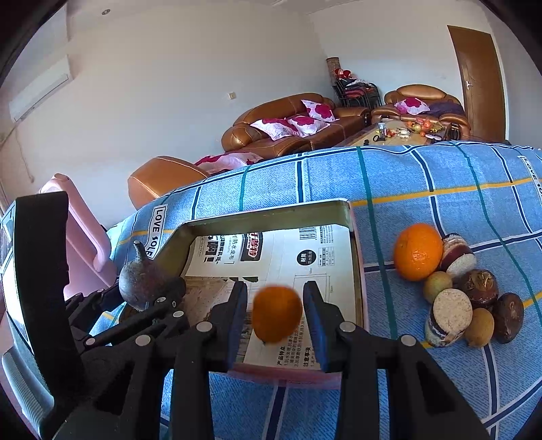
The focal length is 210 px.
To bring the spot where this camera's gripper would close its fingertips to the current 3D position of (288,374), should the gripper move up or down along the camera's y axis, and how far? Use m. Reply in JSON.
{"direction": "down", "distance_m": 0.034}

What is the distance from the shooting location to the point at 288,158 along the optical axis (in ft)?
0.869

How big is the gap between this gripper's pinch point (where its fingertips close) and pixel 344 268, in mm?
79

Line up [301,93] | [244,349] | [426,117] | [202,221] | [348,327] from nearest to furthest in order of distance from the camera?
1. [348,327]
2. [244,349]
3. [202,221]
4. [426,117]
5. [301,93]

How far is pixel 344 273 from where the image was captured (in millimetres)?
174

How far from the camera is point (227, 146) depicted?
7.352 feet

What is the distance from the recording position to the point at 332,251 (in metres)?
0.197

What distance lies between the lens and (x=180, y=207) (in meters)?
0.298

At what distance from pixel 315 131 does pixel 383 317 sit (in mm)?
2359

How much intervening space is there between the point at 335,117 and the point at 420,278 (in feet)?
10.372

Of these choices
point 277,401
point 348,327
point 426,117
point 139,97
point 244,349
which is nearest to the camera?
point 348,327

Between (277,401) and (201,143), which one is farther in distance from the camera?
(201,143)

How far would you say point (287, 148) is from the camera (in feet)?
5.807

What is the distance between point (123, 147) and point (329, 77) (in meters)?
3.713

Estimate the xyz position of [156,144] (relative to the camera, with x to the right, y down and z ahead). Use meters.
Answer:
(-1.227, -0.935, 1.789)

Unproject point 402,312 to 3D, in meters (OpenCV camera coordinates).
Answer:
(0.098, 0.060, 0.127)

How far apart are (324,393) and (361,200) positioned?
0.618 ft

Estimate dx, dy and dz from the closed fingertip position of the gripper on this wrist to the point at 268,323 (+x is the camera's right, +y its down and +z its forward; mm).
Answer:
(-4, 24, 2)

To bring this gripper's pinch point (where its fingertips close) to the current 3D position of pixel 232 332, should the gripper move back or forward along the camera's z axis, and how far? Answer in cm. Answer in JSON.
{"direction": "back", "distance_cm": 5.2}

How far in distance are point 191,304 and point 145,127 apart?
2228 mm

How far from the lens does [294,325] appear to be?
13.5cm

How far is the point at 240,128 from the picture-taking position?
2127mm

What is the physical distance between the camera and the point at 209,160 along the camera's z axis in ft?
4.528

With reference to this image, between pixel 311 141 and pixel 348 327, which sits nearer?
pixel 348 327

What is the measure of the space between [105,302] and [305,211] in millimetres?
208

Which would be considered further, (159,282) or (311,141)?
(311,141)

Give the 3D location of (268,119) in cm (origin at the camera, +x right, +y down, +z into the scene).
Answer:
(-5.8, -124.9, 205.9)
